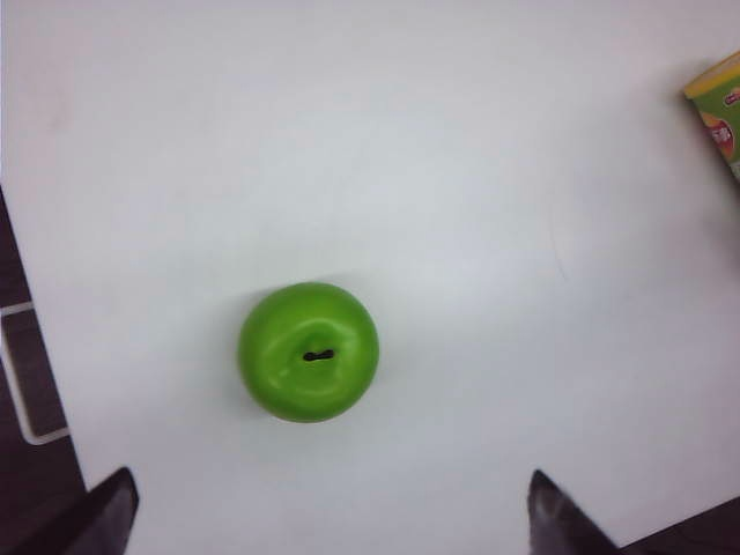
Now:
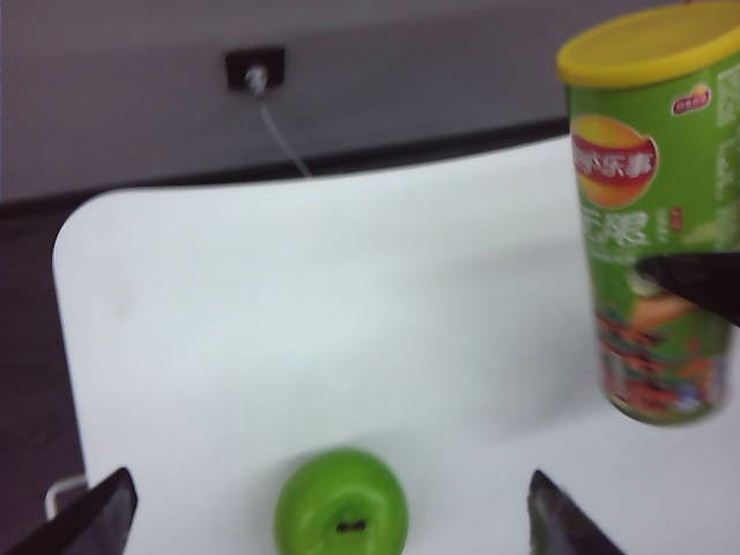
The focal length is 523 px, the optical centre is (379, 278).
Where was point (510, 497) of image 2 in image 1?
[481, 338]
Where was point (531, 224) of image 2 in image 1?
[533, 48]
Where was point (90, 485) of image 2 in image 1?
[35, 310]
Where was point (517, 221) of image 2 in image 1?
[518, 43]
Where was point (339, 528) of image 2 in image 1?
[305, 357]
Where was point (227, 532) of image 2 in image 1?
[189, 361]
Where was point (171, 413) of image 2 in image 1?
[121, 239]
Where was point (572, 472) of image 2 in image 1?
[546, 316]
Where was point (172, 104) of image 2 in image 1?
out of view
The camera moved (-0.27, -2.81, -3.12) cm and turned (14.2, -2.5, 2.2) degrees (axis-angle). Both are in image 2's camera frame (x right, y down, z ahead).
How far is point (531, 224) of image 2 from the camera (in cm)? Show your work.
In image 1: (533, 48)
Lens distortion: small
Without the rotation = (533, 48) rotated by (-14.2, 2.5, -2.2) degrees = (540, 183)
Shift in y = 183 - 224 = -41 px
Pixels from centre = 183 - 278 = -95 px
Depth = (focal length · move down - pixels from centre · move ahead) / shift = (523 · (-2.81) - (-95) · (-3.12)) / (-41) = (-1469.63 - 296.4) / (-41) = -1766.03 / (-41) = 43.1 cm
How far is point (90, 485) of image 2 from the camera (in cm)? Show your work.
In image 1: (35, 310)
Lens distortion: small
Without the rotation = (35, 310) rotated by (-14.2, 2.5, -2.2) degrees = (55, 455)
Shift in x = 55 - 90 = -35 px
Pixels from centre = 55 - 379 = -324 px
Depth = (focal length · move right - pixels from centre · move ahead) / shift = (523 · (-0.27) - (-324) · (-3.12)) / (-35) = (-141.21 - 1010.88) / (-35) = -1152.09 / (-35) = 32.9 cm
